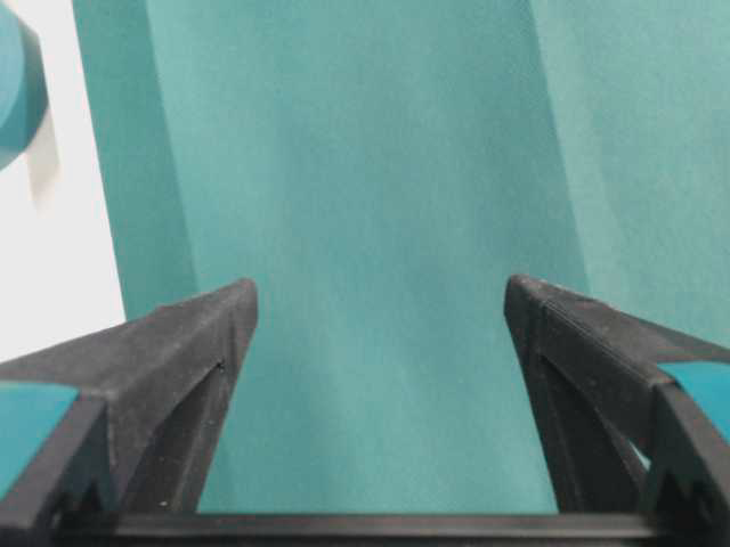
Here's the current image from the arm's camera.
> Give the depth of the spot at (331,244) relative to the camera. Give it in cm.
Approximately 24.3 cm
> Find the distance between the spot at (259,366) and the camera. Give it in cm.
Approximately 24.0 cm
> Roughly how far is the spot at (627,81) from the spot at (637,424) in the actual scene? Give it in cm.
Approximately 17.1 cm
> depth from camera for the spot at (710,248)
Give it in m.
Approximately 0.230 m
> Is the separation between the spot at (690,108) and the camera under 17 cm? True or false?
False
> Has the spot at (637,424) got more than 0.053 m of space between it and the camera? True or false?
True
